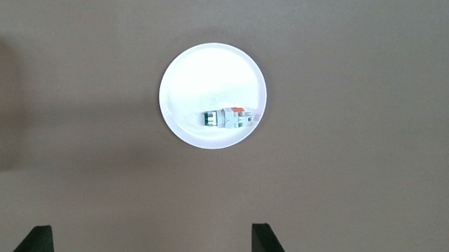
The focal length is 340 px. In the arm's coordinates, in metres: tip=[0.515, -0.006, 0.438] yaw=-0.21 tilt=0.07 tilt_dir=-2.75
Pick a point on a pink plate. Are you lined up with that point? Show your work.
Pink plate: at (195, 84)
Where the gripper would land: (181, 103)
Error right in the image ≈ 0.024 m
Error up in the image ≈ 0.032 m
Image right, in the arm's axes = (cos(yaw), sin(yaw)) = (cos(-0.21), sin(-0.21)) = (0.978, -0.208)
Image up, in the arm's axes = (-sin(yaw), cos(yaw)) = (0.208, 0.978)
Move = error right × image right + error up × image up = 0.024 × (0.978, -0.208) + 0.032 × (0.208, 0.978) = (0.030, 0.026) m
New position = tip + move = (0.515, -0.006) + (0.030, 0.026) = (0.545, 0.020) m
Distance to move = √(0.030² + 0.026²) = 0.040 m
Lined up (within 0.02 m)? 0.040 ≥ 0.02, so no
